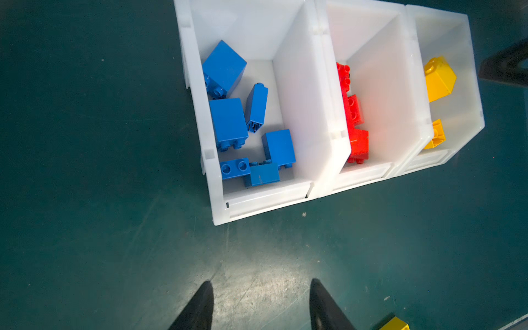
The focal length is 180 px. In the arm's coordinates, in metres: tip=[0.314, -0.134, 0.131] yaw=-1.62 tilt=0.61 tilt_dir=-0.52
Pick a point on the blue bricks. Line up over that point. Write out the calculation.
Blue bricks: at (228, 122)
Spot straight below the gripper: (225, 233)
Gap right in the image ≈ -0.003 m
Gap up in the image ≈ 0.107 m
Image right, in the arm's axes = (cos(yaw), sin(yaw)) = (cos(-1.62), sin(-1.62)) = (-0.049, -0.999)
Image up, in the arm's axes = (-sin(yaw), cos(yaw)) = (0.999, -0.049)
Move = gap right × image right + gap up × image up = -0.003 × (-0.049, -0.999) + 0.107 × (0.999, -0.049) = (0.107, -0.002) m
Target = tip + move = (0.314, -0.134) + (0.107, -0.002) = (0.421, -0.136) m
Distance to move = √(0.107² + (-0.002)²) = 0.107 m
Already lined up (within 0.02 m)? 0.107 ≥ 0.02, so no
